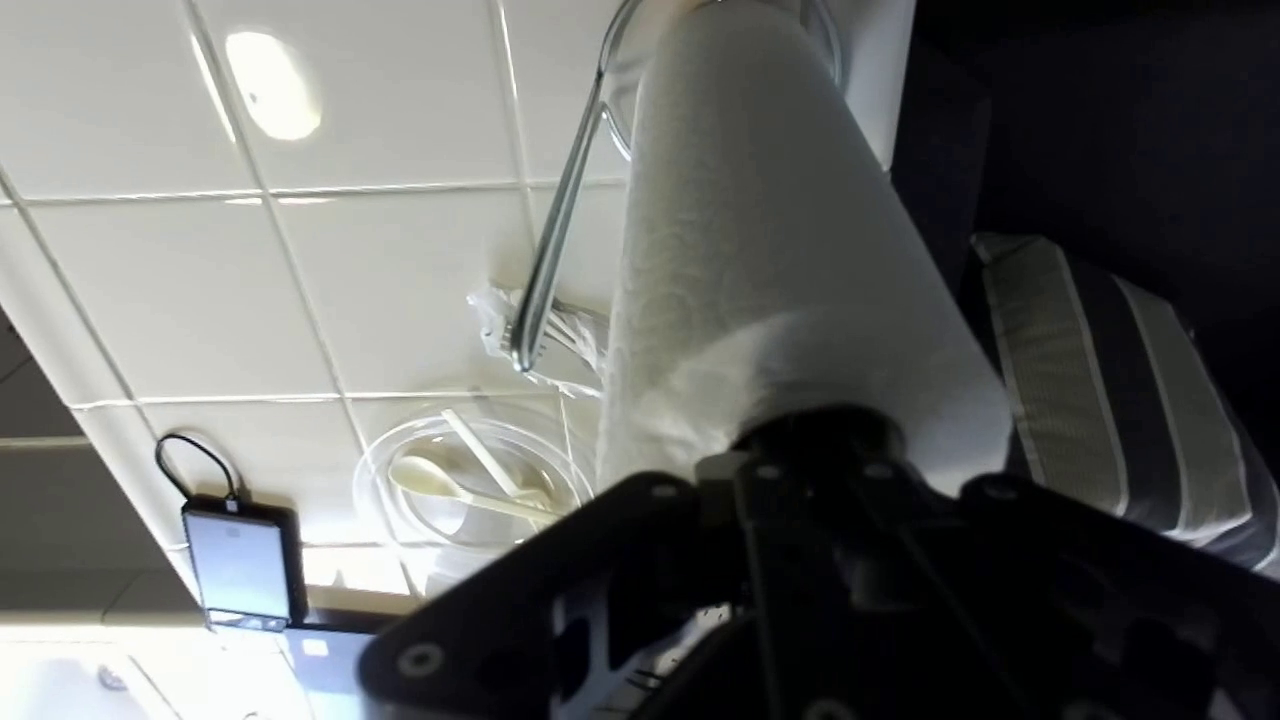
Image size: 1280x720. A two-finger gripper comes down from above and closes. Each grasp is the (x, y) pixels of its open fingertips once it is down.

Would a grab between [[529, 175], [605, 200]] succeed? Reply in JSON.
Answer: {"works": true}

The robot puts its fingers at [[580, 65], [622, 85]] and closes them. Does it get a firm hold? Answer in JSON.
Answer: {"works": false, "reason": "off_balance"}

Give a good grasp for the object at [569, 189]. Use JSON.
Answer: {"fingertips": [[533, 155], [607, 209]]}

